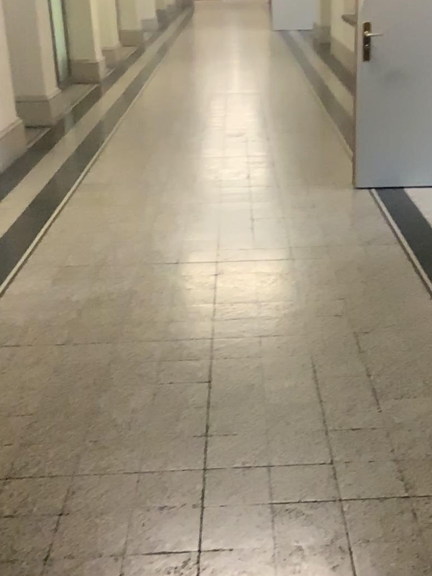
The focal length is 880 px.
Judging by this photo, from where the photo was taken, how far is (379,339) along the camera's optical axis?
11.7 feet

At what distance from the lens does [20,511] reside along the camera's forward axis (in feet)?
8.40

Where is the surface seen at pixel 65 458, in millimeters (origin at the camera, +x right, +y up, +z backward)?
(-474, -541, -2826)

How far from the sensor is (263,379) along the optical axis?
10.7ft

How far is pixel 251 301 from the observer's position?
4.01m

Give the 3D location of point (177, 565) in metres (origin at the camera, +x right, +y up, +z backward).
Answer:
(-0.10, -0.72, -2.29)

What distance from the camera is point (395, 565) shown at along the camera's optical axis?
7.35 ft

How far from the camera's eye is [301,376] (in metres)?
3.28

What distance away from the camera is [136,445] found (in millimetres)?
2871

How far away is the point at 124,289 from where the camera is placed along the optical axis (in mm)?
4218

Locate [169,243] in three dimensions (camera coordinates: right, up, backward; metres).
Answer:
(-0.25, 0.24, -4.81)

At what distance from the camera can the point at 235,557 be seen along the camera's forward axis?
2.31 metres
